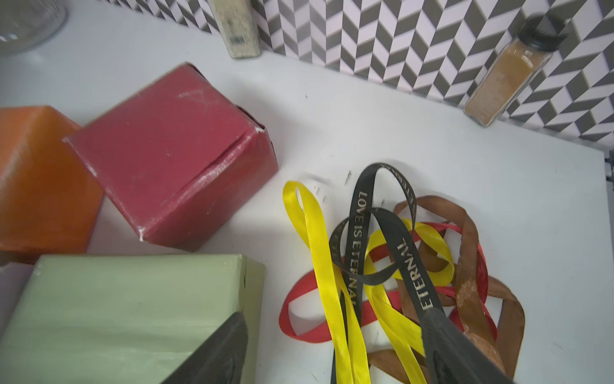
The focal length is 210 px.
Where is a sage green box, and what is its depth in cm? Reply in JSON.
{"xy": [112, 319], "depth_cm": 16.3}
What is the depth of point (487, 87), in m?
0.29
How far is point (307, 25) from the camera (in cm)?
33.3
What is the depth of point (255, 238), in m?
0.25
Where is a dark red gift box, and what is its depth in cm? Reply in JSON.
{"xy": [176, 152], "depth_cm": 20.8}
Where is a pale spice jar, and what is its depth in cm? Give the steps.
Pixel: (525, 55)
Edges: (499, 55), (530, 80)
Span in pixels = √((530 − 499)² + (80 − 55)²) = 40 px
True span ≈ 4.6 cm
Distance = focal length × true span / span in pixels = 210 × 4.6 / 40 = 24.1 cm
